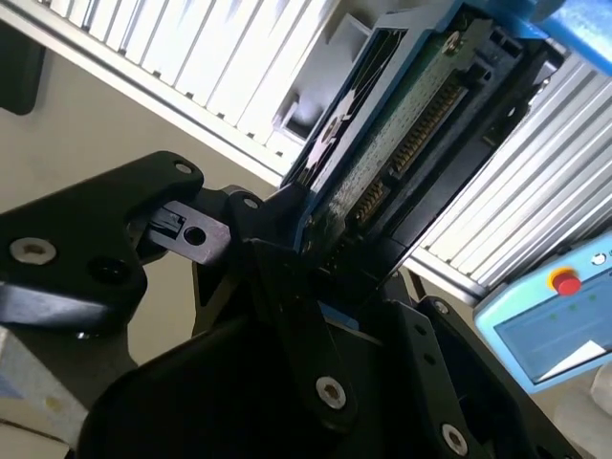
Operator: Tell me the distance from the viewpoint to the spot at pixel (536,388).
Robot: 59.3 cm
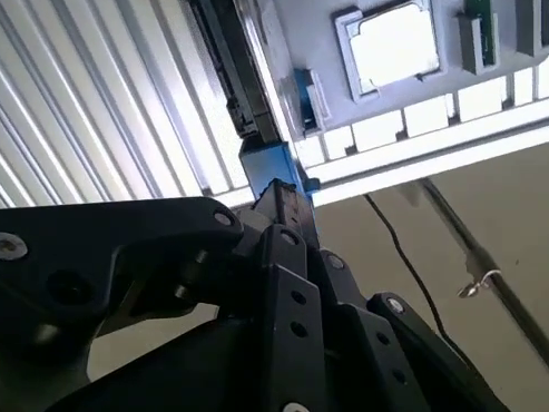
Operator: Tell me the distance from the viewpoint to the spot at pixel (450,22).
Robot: 29.8 cm
